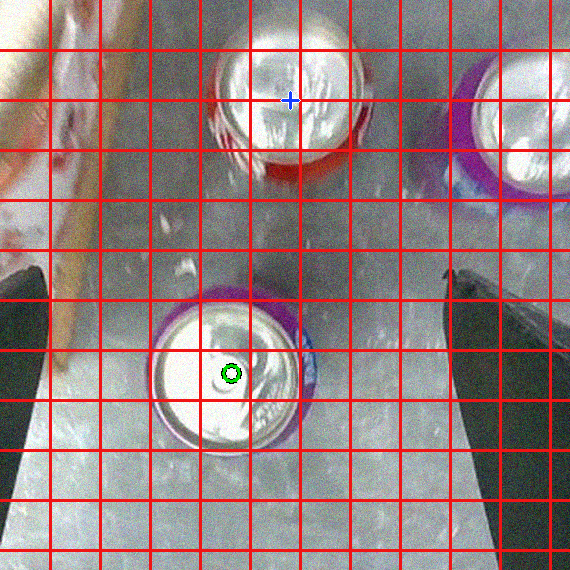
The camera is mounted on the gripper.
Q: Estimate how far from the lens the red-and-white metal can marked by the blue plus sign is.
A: about 263 mm
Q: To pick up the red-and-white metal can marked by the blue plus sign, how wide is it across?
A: about 60 mm
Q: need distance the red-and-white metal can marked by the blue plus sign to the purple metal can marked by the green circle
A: about 100 mm
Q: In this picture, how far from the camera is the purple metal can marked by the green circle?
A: about 254 mm
